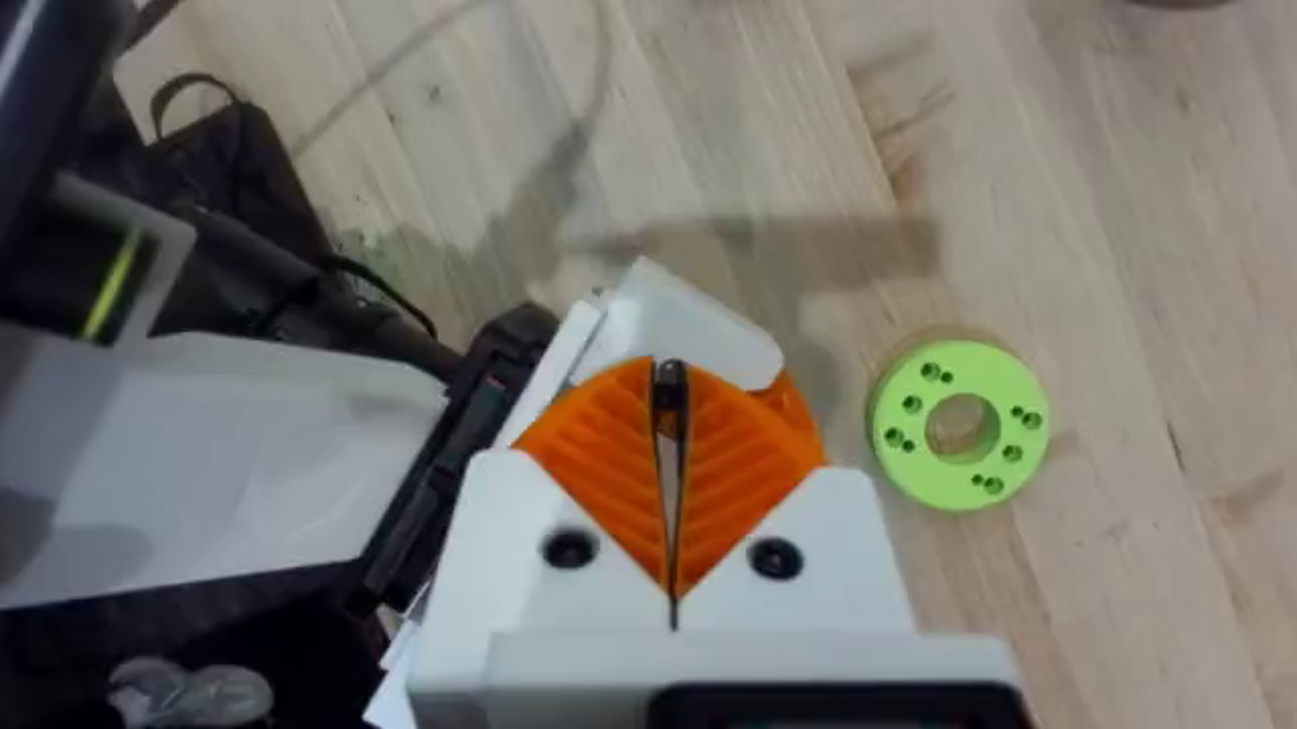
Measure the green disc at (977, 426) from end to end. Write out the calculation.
Actual size ~ 9.2 cm
Endpoints: (868, 426), (1046, 426)
Size in the image = 1046 - 868 = 178 px
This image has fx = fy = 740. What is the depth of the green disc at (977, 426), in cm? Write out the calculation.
Depth = focal length * actual size / size in the image = 740 * 9.2 / 178 = 38.2 cm
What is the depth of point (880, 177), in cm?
38.3
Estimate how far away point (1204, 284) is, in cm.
38.2
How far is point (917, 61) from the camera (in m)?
0.373
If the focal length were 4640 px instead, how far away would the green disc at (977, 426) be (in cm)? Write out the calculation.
Depth = focal length * actual size / size in the image = 4640 * 9.2 / 178 = 239.8 cm
